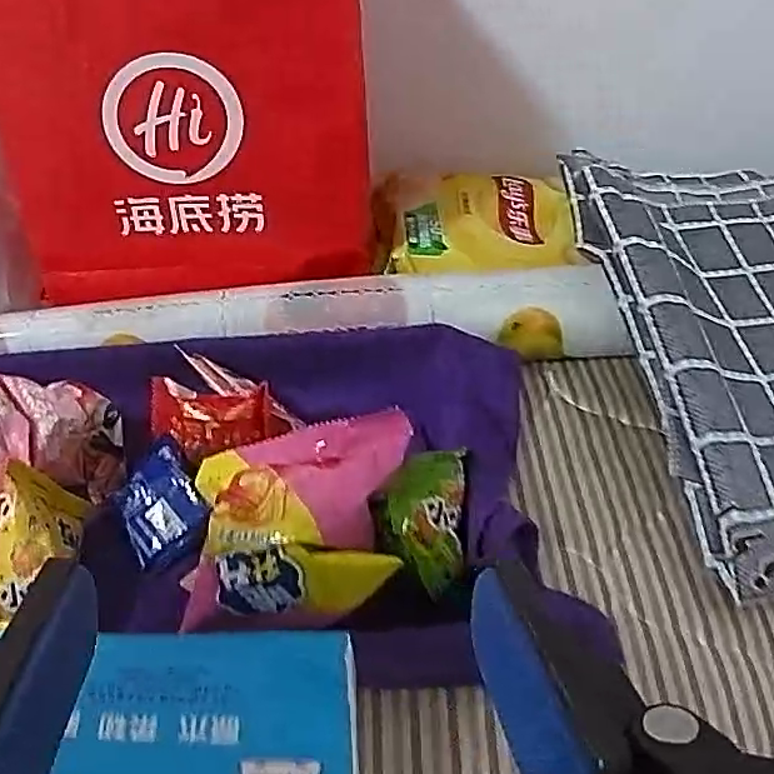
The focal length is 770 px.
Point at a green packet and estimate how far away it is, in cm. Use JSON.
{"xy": [429, 524], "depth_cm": 31.0}
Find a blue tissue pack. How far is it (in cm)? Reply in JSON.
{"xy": [210, 749], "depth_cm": 23.6}
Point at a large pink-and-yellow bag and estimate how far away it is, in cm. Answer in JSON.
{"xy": [298, 499], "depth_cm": 29.0}
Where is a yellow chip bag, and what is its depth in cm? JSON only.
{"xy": [479, 224], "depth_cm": 51.0}
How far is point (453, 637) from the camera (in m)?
0.29
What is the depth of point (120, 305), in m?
0.47
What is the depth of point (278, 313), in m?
0.45
